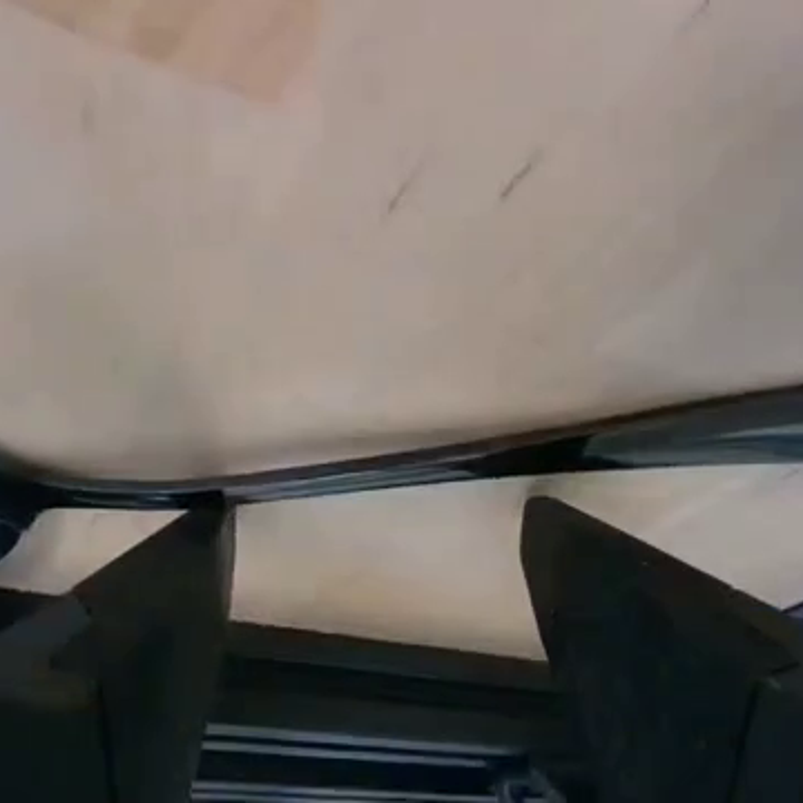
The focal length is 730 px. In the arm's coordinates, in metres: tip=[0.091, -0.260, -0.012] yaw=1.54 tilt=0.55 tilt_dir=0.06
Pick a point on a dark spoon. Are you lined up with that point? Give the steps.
Dark spoon: at (273, 480)
Going straight down, the gripper lands at: (387, 526)
Error right in the picture ≈ -0.016 m
Error up in the picture ≈ 0.015 m
Picture right, in the arm's axes = (cos(yaw), sin(yaw)) = (cos(1.54), sin(1.54)) = (0.031, 1.000)
Picture up, in the arm's axes = (-sin(yaw), cos(yaw)) = (-1.000, 0.031)
Move = error right · picture right + error up · picture up = -0.016 · (0.031, 1.000) + 0.015 · (-1.000, 0.031) = (-0.015, -0.016) m
Goal = tip + move = (0.091, -0.260) + (-0.015, -0.016) = (0.076, -0.276) m
Length of the move = √((-0.015)² + (-0.016)²) = 0.022 m
Lined up (within 0.02 m)? 0.022 ≥ 0.02, so no
